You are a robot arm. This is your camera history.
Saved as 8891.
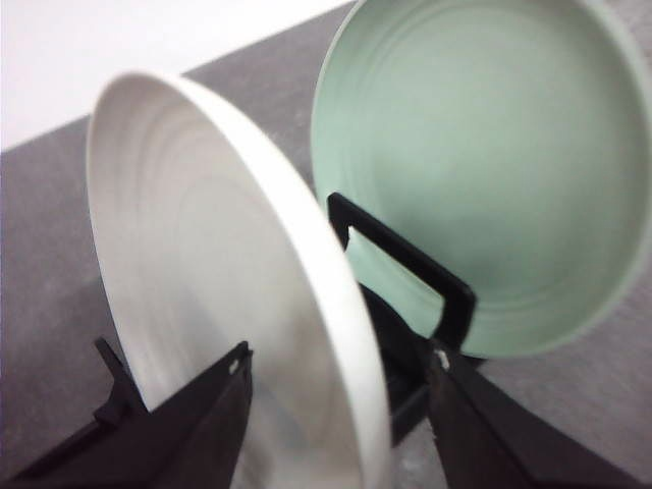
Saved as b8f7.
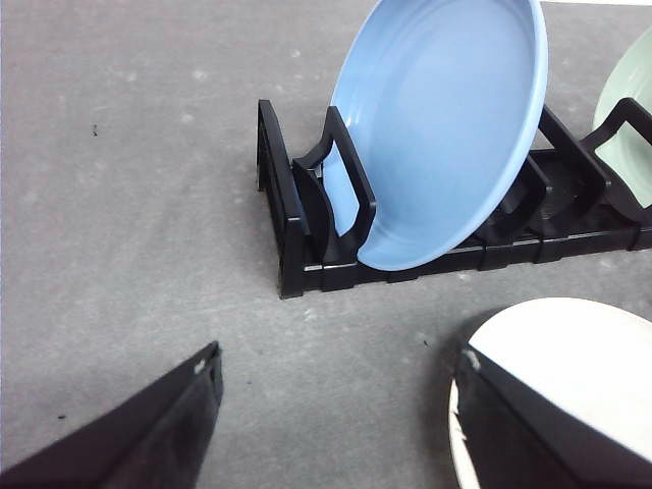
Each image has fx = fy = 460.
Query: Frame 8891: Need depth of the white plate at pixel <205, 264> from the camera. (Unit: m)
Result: Looks like 0.205 meters.
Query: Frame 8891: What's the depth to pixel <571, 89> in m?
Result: Close to 0.200 meters.
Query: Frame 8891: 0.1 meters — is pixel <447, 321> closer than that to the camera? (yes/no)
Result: No.
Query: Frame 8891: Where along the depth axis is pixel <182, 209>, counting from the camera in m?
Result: Close to 0.203 meters.
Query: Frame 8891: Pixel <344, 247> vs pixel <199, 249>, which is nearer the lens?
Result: Pixel <199, 249> is nearer the lens.
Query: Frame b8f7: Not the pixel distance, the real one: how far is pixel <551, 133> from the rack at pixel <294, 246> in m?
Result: Roughly 0.233 meters in a straight line.
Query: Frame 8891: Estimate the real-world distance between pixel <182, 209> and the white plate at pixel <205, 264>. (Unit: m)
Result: Approximately 0.026 meters.
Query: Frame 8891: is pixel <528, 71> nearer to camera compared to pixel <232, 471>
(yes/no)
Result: No.
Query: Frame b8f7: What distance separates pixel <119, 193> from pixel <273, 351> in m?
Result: Best guess: 0.184 meters.
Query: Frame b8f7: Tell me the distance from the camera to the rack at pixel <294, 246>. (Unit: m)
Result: Somewhere near 0.286 meters.
